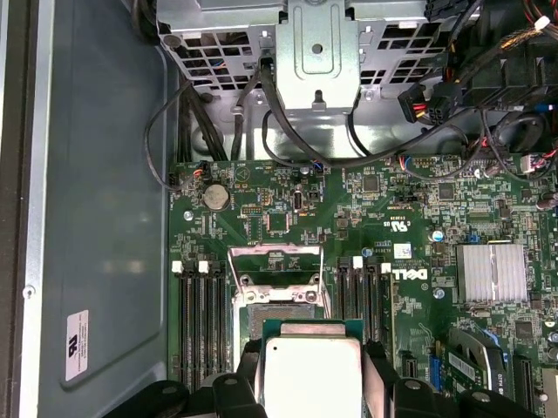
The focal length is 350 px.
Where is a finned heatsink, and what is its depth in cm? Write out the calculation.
Location: (492, 271)
Endpoints: (458, 275), (526, 271)
Size in pixels = √((526 − 458)² + (275 − 271)²) = 68 px
Real size ≈ 4.9 cm
Distance = focal length × real size / size in pixels = 350 × 4.9 / 68 = 25.2 cm
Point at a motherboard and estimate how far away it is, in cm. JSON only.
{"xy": [288, 200], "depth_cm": 27.6}
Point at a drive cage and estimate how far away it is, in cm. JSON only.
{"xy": [314, 53], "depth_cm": 20.0}
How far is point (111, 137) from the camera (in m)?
0.196
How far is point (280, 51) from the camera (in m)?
0.201
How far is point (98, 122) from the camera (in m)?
0.182
